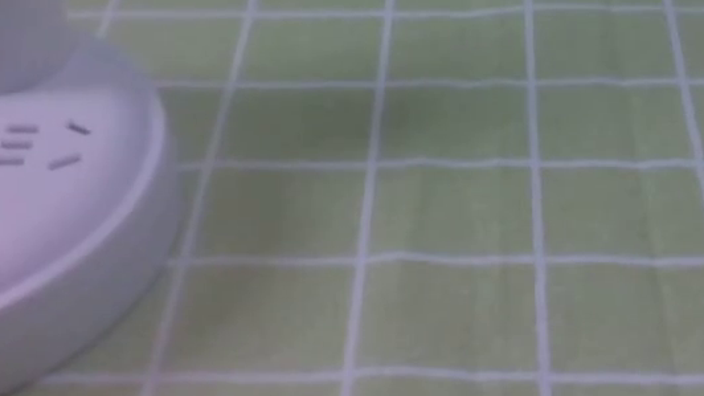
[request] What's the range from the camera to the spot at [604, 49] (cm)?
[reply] 38.3 cm
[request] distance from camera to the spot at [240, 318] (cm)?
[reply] 31.3 cm
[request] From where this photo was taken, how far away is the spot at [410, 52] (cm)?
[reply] 39.1 cm
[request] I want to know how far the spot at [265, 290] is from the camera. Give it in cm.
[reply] 31.9 cm
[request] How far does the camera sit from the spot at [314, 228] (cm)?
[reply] 33.4 cm
